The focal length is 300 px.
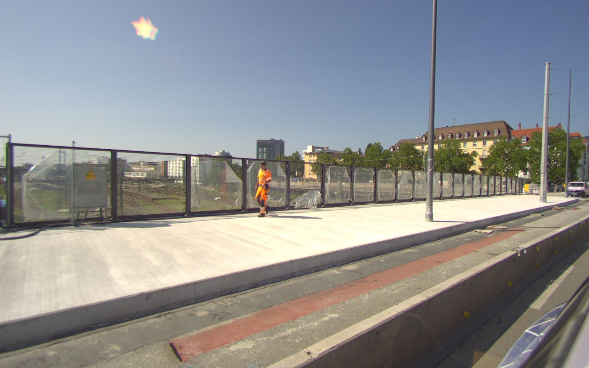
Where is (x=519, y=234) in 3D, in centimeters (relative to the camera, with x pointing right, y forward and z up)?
(661, 880, -149)

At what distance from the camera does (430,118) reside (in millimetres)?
10045

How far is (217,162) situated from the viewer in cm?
991

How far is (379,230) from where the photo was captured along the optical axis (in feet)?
26.3

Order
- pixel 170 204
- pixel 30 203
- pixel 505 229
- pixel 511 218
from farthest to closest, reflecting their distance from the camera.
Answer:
pixel 511 218 → pixel 505 229 → pixel 170 204 → pixel 30 203

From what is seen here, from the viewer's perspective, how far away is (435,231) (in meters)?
8.55

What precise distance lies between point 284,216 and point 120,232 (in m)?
4.63

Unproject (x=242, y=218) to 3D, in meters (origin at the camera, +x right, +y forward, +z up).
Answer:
(-1.44, 9.10, -1.09)

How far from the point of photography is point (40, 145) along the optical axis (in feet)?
23.1

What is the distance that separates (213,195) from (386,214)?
20.1 feet

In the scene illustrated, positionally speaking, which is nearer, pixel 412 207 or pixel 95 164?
pixel 95 164

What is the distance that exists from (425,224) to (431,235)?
0.98 m

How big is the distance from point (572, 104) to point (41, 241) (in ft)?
131

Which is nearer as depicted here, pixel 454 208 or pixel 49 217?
pixel 49 217

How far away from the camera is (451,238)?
8.68m

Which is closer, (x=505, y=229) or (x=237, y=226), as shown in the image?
(x=237, y=226)

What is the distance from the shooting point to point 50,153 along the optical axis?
715 centimetres

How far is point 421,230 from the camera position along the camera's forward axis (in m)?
8.22

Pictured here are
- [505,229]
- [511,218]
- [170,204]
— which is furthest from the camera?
[511,218]

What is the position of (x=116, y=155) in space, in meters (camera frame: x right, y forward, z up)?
(-4.56, 7.96, 0.64)

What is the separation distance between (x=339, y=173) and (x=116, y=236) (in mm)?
29052

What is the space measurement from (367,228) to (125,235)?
19.0 ft

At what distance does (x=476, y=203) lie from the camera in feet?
56.0
